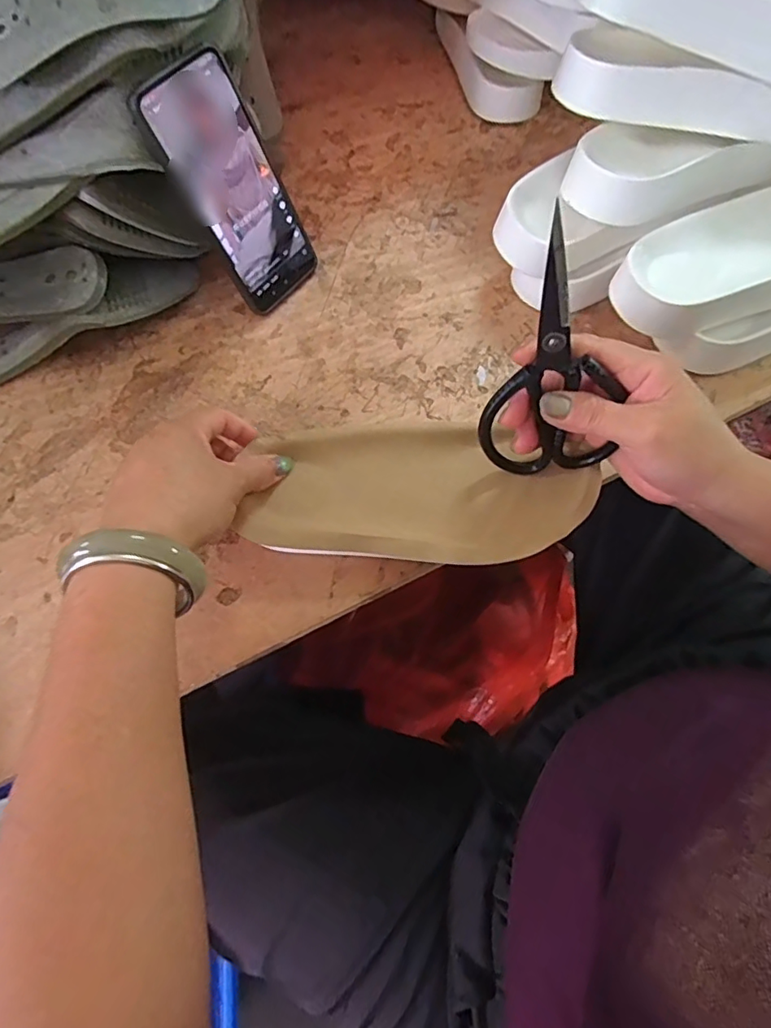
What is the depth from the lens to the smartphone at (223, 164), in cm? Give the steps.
Opposite edges: (168, 68), (284, 301)
Physical size parallel to the image plane ≈ 19.7 cm
Size in the image = sqrt((284 - 168)^2 + (301 - 68)^2) = 260 px
Focal length ≈ 540 px
Depth = focal length * physical size / size in the image = 540 * 19.7 / 260 = 40.9 cm
